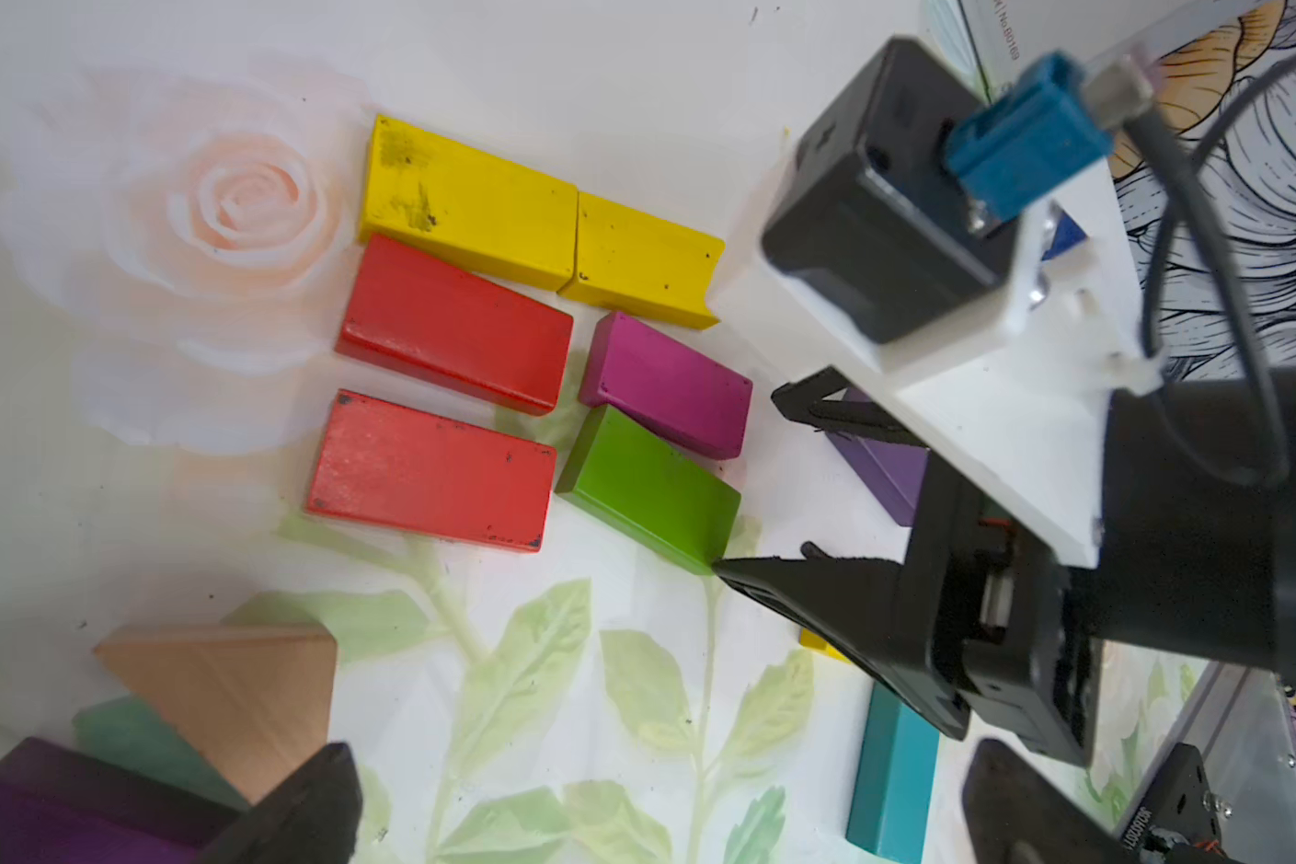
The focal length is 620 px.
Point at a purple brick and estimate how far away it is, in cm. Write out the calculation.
Location: (680, 392)
Opposite edges: (590, 352), (746, 421)
Size in the image = sqrt((746 - 590)**2 + (421 - 352)**2) = 171 px
Physical size ~ 6.1 cm
Depth = focal length * physical size / size in the image = 620 * 6.1 / 171 = 22.1 cm
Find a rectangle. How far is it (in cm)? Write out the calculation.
Location: (416, 473)
Opposite edges: (321, 449), (546, 509)
Size in the image = sqrt((546 - 321)**2 + (509 - 449)**2) = 233 px
Physical size ~ 6.0 cm
Depth = focal length * physical size / size in the image = 620 * 6.0 / 233 = 16.0 cm
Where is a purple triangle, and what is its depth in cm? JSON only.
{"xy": [97, 833], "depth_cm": 11.3}
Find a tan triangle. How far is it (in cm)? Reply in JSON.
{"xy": [232, 684], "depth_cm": 12.6}
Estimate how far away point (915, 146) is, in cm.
9.1
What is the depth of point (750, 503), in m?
0.242
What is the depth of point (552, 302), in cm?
20.7
